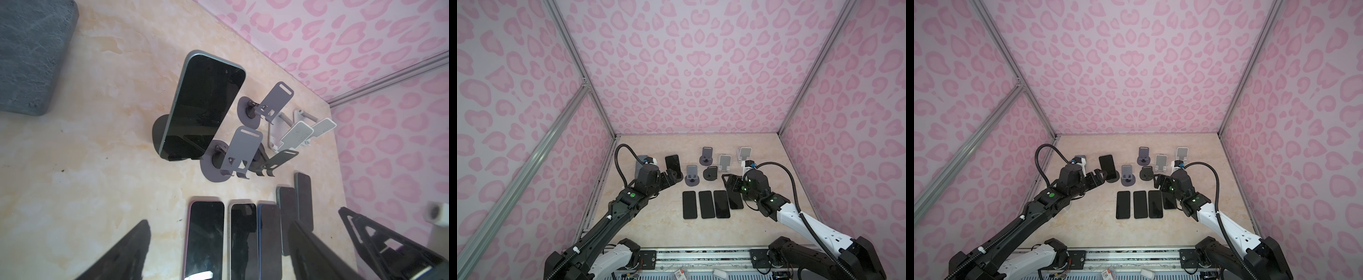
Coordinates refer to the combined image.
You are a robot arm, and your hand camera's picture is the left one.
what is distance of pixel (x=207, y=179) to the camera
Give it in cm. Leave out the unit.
30.5

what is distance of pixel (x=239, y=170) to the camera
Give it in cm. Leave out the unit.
28.2

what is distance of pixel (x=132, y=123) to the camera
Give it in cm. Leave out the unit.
25.4

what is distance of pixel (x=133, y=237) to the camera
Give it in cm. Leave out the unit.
7.7

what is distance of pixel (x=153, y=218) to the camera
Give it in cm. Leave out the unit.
24.0

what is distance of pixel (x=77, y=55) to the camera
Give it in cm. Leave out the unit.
23.2

